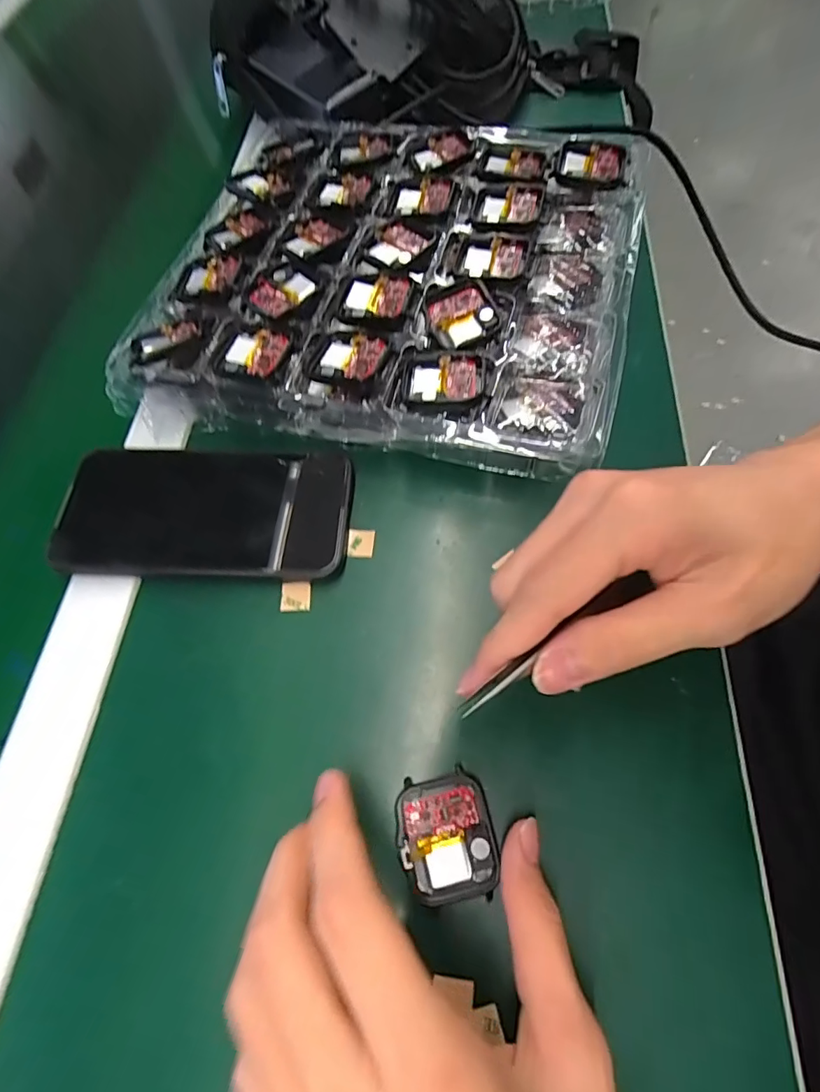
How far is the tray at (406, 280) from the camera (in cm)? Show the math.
Opposite edges: (106, 359), (623, 359)
True size across the line of sight ≈ 33.0 cm
Size in the image = 623 − 106 = 517 px
Focal length ≈ 500 px
Distance = focal length × true size / size in the image = 500 × 33.0 / 517 = 31.9 cm
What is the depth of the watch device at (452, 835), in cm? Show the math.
Opposite edges: (456, 766), (455, 903)
True size across the line of sight ≈ 5.7 cm
Size in the image = √((456 − 455)² + (903 − 766)²) = 137 px
Distance = focal length × true size / size in the image = 500 × 5.7 / 137 = 20.8 cm
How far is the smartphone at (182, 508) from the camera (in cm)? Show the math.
Opposite edges: (61, 508), (350, 516)
True size across the line of sight ≈ 16.1 cm
Size in the image = √((350 − 61)² + (516 − 508)²) = 289 px
Distance = focal length × true size / size in the image = 500 × 16.1 / 289 = 27.9 cm
